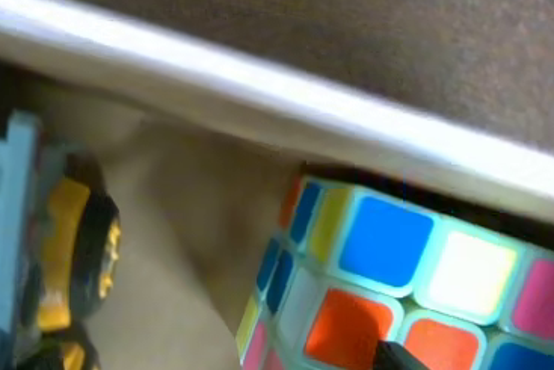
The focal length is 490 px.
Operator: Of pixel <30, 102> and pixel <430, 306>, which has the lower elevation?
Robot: Pixel <30, 102>.
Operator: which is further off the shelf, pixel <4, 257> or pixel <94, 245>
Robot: Pixel <4, 257>.
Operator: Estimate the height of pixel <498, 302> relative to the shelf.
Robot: Around 4.9 cm.
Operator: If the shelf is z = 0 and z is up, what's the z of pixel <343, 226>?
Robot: Around 4.9 cm.
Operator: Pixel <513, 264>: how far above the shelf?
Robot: Around 4.9 cm.
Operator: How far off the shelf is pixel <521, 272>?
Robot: Around 4.9 cm.
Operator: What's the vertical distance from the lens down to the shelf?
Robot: Around 14.9 cm.
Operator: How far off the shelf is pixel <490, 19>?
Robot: Around 0.0 cm.
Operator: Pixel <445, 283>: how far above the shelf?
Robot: Around 4.9 cm.
